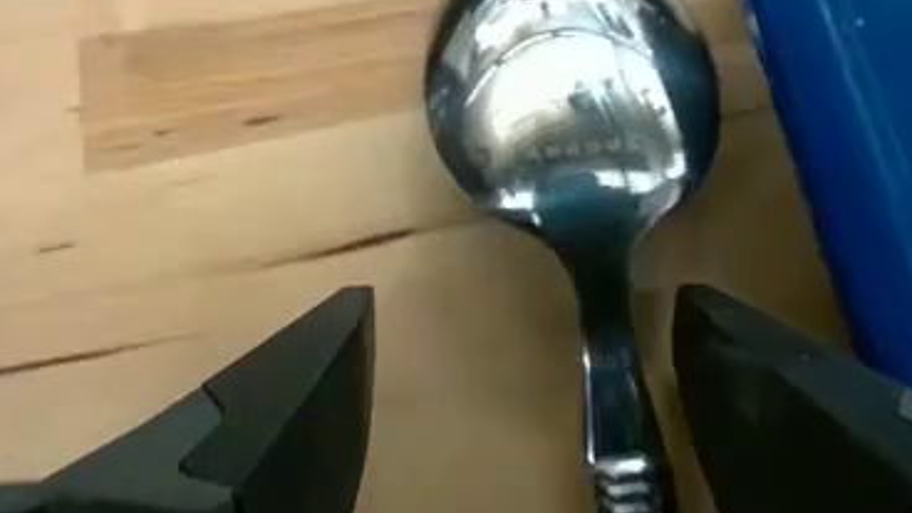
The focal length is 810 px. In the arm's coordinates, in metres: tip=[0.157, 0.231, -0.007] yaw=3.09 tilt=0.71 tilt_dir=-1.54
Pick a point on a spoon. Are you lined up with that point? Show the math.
Spoon: pixel (578, 127)
Where the gripper would land if lowered straight down: (534, 336)
Gap right in the image ≈ 0.007 m
Gap up in the image ≈ 0.021 m
Image right, in the arm's axes = (cos(yaw), sin(yaw)) = (cos(3.09), sin(3.09)) = (-0.999, 0.052)
Image up, in the arm's axes = (-sin(yaw), cos(yaw)) = (-0.052, -0.999)
Move = gap right · image right + gap up · image up = 0.007 · (-0.999, 0.052) + 0.021 · (-0.052, -0.999) = (-0.008, -0.021) m
Target = tip + move = (0.157, 0.231) + (-0.008, -0.021) = (0.149, 0.210) m
Length of the move = √((-0.008)² + (-0.021)²) = 0.022 m
Lined up (within 0.02 m)? 0.022 ≥ 0.02, so no
